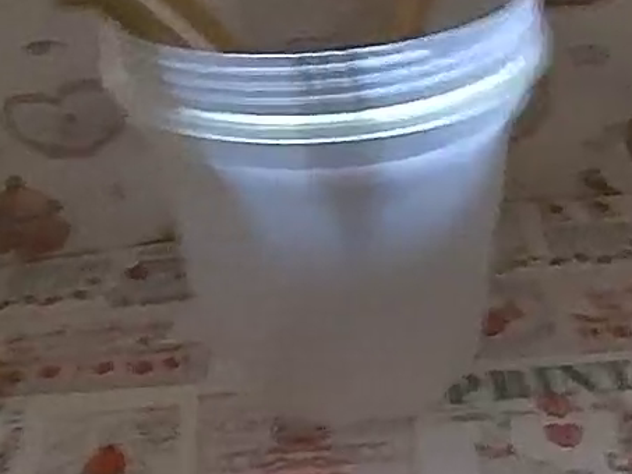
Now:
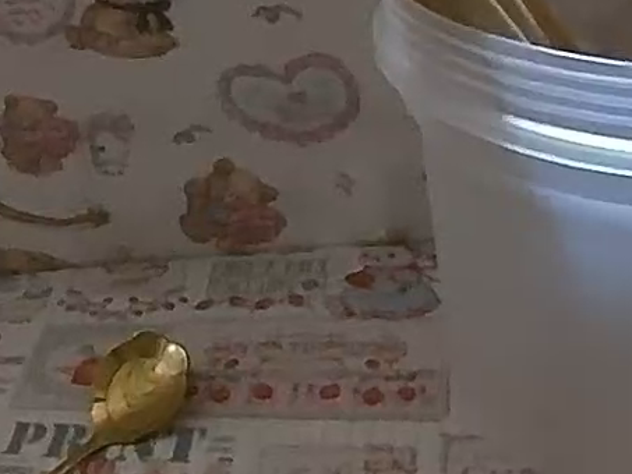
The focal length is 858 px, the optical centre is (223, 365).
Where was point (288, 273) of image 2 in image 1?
[74, 273]
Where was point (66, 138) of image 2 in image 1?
out of view
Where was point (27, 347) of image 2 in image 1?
out of view
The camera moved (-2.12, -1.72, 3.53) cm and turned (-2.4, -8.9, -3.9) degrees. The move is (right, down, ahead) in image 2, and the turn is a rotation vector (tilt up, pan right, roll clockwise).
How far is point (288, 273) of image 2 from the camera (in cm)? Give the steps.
Match in image 1: (74, 273)
Lens distortion: small
Corrected for the turn = (74, 273) rotated by (2.4, 8.9, 3.9) degrees = (216, 233)
Shift in x = 216 − 288 = -72 px
Pixels from centre = 216 − 223 = -7 px
Depth = (focal length × move right − pixels from centre × move ahead) ÷ shift = (858 × (-2.12) − (-7) × 3.53) ÷ (-72) = (-1818.96 − (-24.71)) ÷ (-72) = -1794.25 ÷ (-72) = 24.9 cm
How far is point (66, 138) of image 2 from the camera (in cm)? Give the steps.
Match in image 1: out of view, so can't triangulate
Depth ≈ 22.8 cm
